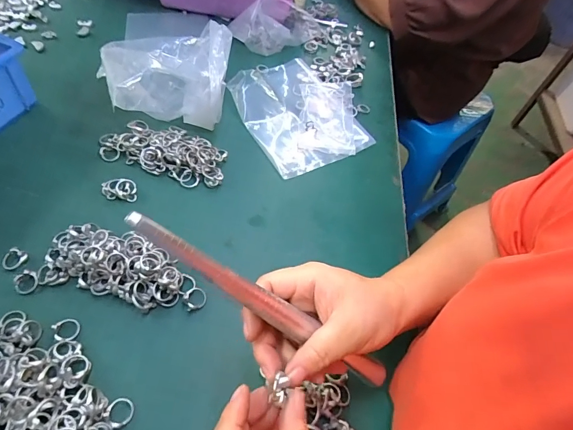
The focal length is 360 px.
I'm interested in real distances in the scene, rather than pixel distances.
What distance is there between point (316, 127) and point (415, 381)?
1.154 ft

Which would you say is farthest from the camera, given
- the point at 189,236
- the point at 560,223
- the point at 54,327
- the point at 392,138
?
the point at 392,138

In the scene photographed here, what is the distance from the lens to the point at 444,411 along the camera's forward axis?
0.24m

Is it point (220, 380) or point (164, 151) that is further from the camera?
point (164, 151)

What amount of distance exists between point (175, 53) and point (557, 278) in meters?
0.52

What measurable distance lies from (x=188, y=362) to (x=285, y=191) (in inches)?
8.80

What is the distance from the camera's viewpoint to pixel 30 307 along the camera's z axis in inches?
13.07

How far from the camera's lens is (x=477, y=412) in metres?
0.22

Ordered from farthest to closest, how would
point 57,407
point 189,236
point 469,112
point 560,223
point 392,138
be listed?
point 469,112, point 392,138, point 189,236, point 57,407, point 560,223

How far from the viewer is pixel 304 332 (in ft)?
0.83

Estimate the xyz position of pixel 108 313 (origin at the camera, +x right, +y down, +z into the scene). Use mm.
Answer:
(-170, 94, 338)

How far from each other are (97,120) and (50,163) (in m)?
0.09

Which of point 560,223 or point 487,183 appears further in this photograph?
point 487,183

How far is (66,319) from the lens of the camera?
329 mm

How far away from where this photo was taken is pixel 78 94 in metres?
0.52

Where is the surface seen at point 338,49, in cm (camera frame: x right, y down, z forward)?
(9.3, -29.5, 63.4)

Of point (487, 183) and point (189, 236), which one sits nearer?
point (189, 236)

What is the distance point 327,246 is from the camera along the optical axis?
16.69 inches

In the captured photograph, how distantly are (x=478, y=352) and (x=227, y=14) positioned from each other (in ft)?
2.24

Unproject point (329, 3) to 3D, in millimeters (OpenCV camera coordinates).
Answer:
(87, -431, 719)

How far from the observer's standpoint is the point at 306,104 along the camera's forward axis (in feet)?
1.78

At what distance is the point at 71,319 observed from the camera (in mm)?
330

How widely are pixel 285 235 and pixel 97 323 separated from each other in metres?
0.21
